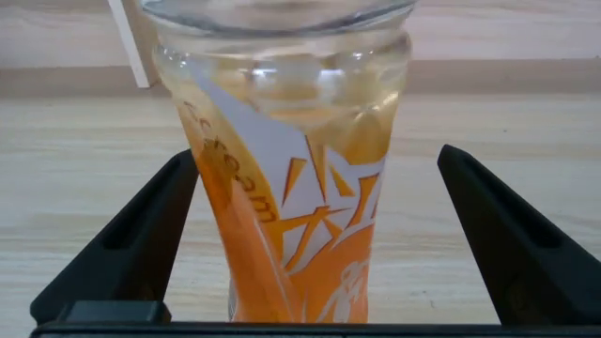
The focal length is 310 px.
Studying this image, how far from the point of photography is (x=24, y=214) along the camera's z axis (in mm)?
248

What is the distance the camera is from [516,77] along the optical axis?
429 millimetres

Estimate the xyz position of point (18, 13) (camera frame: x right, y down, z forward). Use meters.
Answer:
(-0.473, -0.256, 0.508)

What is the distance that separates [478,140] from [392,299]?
0.711ft

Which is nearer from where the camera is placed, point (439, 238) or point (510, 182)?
point (439, 238)

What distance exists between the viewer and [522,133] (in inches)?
12.71

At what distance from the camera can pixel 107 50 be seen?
527 millimetres

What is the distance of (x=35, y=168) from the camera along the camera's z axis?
0.302 meters

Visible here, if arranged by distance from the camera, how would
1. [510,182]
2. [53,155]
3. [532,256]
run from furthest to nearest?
[53,155] > [510,182] > [532,256]

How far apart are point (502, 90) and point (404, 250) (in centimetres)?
31.7

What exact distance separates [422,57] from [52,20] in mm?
611

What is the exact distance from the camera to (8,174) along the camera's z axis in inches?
11.70

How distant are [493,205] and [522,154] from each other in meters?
0.262

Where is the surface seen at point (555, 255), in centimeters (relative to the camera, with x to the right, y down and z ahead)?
(5.9, 2.1, 7.1)

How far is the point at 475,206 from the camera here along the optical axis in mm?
96

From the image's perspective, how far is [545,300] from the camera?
0.224 ft

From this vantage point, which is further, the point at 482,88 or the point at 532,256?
the point at 482,88
